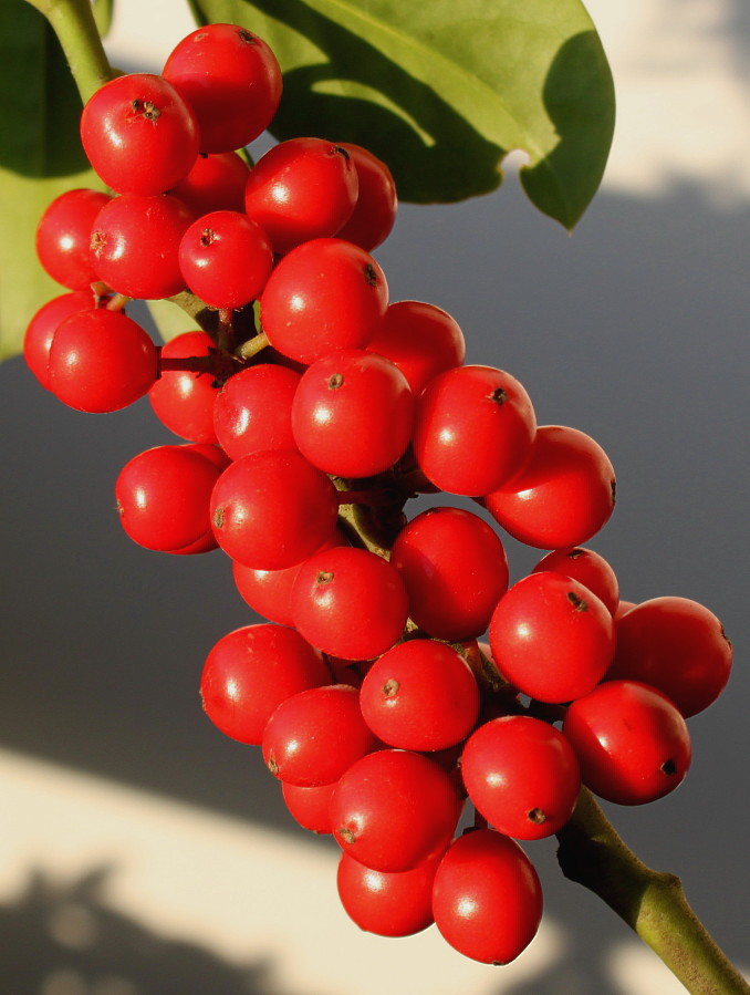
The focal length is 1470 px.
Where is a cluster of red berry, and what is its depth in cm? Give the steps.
Position in the image: (337, 509)
Opposite edges: (118, 78), (537, 921)
Span in pixels = sqrt((537 - 118)^2 + (921 - 78)^2) = 941 px
Actual span: about 6.6 cm
Depth = focal length * actual span / span in pixels = 1470 * 6.6 / 941 = 10.3 cm
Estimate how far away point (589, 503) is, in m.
0.103
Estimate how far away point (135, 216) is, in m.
0.105
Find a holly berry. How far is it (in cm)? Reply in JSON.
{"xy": [487, 898], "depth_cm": 9.6}
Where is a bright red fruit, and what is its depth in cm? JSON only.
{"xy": [394, 810], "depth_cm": 9.6}
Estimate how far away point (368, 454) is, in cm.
9.7
